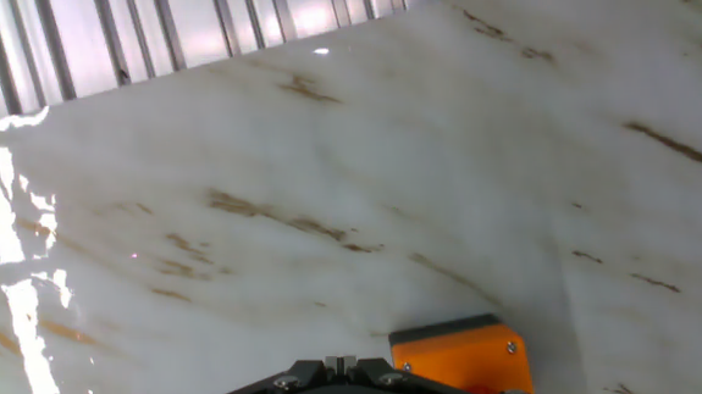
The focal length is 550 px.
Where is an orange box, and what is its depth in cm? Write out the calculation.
Location: (463, 364)
Edge pixels: (390, 352), (526, 355)
Size in the image = √((526 − 390)² + (355 − 352)²) = 136 px
Real size ≈ 8.1 cm
Depth = focal length × real size ÷ size in the image = 550 × 8.1 ÷ 136 = 32.8 cm
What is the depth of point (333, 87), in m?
0.38
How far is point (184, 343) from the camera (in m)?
0.39
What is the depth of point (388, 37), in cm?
37.9
